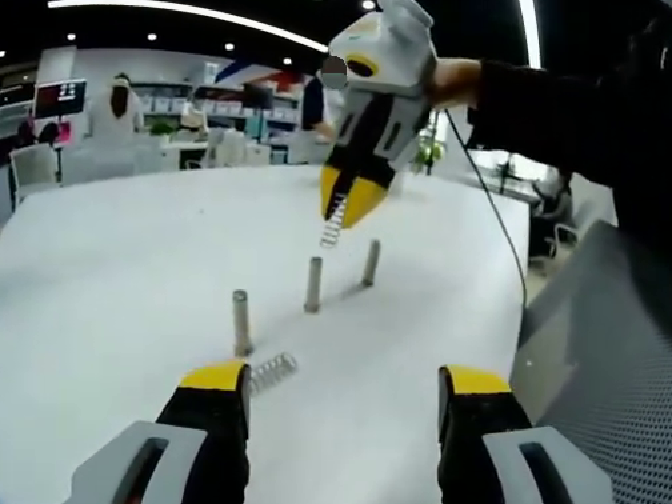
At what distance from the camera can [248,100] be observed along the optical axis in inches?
150.28

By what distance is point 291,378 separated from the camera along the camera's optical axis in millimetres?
204

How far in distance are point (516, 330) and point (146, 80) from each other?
5.70m

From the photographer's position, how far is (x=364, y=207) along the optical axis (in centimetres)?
23.1

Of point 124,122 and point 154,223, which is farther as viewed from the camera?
point 124,122

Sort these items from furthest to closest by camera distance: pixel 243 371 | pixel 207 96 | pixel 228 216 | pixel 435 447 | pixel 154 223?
pixel 207 96, pixel 228 216, pixel 154 223, pixel 435 447, pixel 243 371

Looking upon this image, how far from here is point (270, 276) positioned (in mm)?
346

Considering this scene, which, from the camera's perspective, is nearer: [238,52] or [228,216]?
[228,216]

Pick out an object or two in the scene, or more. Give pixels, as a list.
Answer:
- table [90, 252]

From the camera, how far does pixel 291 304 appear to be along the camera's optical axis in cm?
29.7

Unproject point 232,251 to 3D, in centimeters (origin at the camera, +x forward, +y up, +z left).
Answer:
(40.0, 0.0, 15.3)

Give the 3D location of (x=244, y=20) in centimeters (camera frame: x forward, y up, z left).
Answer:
(303.2, 344.5, 144.6)

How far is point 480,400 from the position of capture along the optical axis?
0.07 metres

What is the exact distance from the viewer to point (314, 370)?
21.5 centimetres

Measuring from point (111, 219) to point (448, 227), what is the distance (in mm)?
791

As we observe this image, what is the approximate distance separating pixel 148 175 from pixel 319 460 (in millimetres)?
1123

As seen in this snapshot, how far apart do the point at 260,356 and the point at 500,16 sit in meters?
4.00

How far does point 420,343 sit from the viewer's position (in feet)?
0.85
